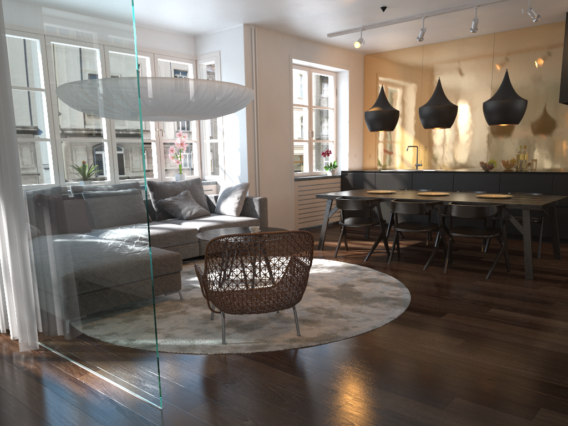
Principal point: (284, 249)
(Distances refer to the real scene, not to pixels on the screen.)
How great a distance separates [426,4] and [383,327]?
4083 mm

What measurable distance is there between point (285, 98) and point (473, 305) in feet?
14.2

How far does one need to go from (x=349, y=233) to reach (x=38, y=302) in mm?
4910

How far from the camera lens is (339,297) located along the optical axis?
3.99m

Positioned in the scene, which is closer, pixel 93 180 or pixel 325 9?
pixel 93 180

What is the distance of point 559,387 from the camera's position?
2417mm

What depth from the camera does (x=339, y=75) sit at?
8109 millimetres

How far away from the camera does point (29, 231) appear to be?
2949 millimetres

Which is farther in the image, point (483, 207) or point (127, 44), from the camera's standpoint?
point (483, 207)

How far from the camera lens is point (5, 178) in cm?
269

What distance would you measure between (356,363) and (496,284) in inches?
85.9

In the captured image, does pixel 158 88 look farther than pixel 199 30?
No

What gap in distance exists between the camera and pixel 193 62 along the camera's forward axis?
6.80 meters

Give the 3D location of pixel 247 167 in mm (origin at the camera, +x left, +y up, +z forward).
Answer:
(490, 1091, 6516)

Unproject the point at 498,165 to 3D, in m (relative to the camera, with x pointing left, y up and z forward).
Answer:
(-3.13, 1.23, 7.13)

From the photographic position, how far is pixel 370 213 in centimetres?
666

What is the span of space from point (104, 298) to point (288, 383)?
1028 millimetres

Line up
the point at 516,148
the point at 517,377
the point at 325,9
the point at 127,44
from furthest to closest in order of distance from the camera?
the point at 516,148
the point at 325,9
the point at 517,377
the point at 127,44

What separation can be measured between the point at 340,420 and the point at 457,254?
3.94 meters

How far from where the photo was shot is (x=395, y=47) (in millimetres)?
7755

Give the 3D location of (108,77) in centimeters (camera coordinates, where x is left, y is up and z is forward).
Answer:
(77, 75, 214)

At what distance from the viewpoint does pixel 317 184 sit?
793 centimetres

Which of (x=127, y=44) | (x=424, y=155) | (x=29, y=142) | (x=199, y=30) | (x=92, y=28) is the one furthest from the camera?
(x=424, y=155)
